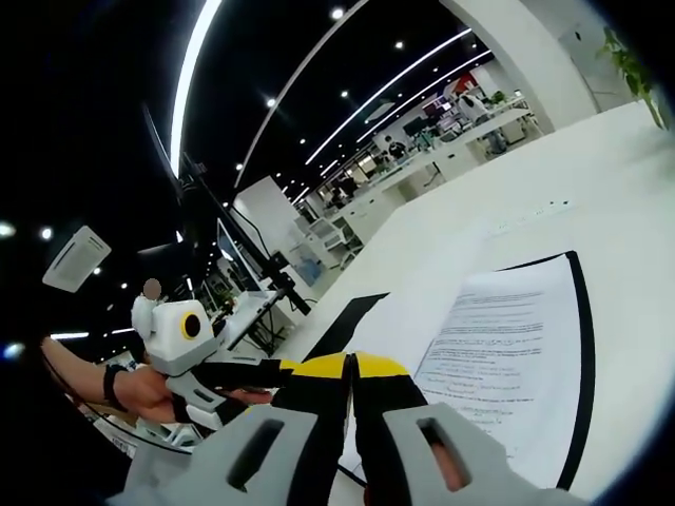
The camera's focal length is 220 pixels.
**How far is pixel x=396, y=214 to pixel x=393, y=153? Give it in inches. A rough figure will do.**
183

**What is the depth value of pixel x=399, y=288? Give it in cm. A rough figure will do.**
45

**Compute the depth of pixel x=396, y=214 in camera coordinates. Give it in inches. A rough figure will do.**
41

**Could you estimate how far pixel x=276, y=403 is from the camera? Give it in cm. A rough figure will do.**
6

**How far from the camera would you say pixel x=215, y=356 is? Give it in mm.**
198

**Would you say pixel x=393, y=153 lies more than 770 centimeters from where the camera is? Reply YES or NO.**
NO.

